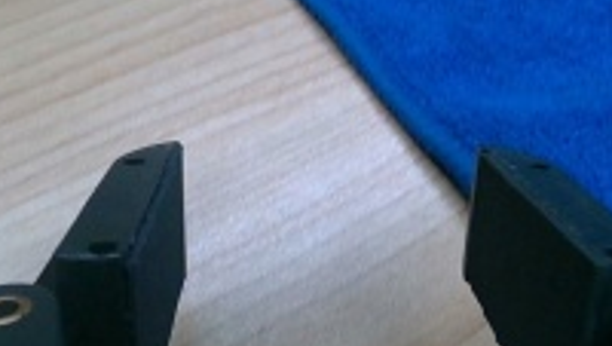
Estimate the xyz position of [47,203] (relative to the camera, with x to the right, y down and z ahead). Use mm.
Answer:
(-52, 6, 129)

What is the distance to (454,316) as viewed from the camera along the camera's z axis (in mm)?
130

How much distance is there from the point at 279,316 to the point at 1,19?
3.77 inches

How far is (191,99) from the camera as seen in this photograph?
0.482 ft

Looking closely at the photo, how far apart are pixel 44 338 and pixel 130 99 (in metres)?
0.09

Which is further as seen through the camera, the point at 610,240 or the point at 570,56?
the point at 570,56

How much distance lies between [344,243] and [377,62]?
46mm

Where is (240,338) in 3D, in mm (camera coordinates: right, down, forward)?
(-12, 30, 121)

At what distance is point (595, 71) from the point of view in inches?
6.35

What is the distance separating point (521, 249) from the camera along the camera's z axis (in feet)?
0.29

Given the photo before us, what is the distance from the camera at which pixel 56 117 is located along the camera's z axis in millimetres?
139

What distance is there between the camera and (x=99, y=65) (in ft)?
0.49

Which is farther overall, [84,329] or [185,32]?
[185,32]

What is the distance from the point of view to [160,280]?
0.08m

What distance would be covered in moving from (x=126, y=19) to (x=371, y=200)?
7.3 cm

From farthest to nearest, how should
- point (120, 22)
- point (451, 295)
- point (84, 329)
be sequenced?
point (120, 22) → point (451, 295) → point (84, 329)

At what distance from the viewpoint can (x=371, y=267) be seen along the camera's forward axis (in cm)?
13.3

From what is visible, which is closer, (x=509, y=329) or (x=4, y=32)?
(x=509, y=329)

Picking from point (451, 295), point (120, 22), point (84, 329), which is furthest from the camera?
point (120, 22)

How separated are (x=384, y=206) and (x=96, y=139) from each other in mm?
62

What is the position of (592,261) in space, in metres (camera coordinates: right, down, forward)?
(0.030, 0.009, 0.073)

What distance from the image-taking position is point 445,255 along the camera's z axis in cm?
13.7

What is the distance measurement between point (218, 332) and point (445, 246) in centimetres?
4.9
